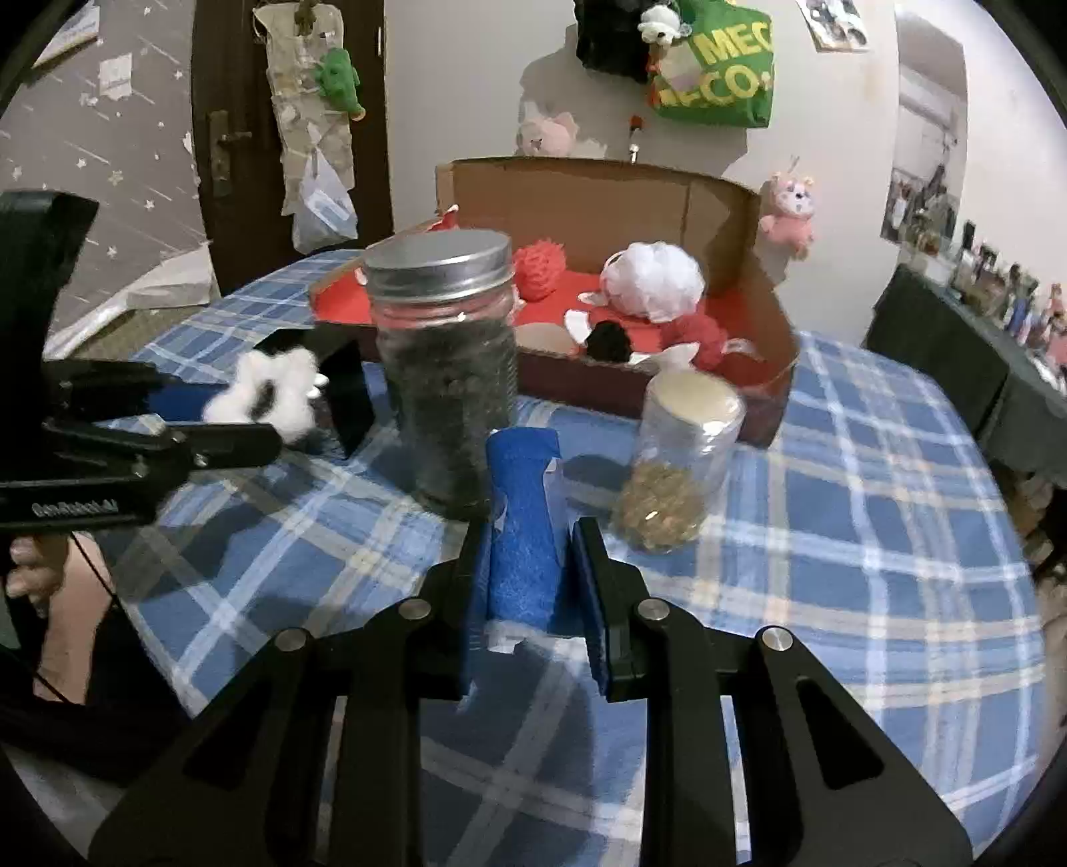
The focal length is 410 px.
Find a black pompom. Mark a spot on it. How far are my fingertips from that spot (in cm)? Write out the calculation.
Where the fingertips would meet: at (533, 538), depth ≈ 12.9 cm
Black pompom: at (609, 341), depth ≈ 28.2 cm
Forward = object depth − fingertip depth = 28.2 − 12.9 = 15.3 cm
Right of the fingertips ≈ 5.4 cm
Down from the fingertips ≈ -9.5 cm
Total distance = √(forward² + right² + down²) = √(15.3² + 5.4² + (-9.5)²) = 18.8 cm
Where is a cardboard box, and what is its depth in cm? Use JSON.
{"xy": [594, 206], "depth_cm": 41.1}
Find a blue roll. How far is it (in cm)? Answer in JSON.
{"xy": [531, 591], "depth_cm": 10.1}
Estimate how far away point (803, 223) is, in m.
0.862
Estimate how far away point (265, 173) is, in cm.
84.9
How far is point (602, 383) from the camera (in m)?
0.241
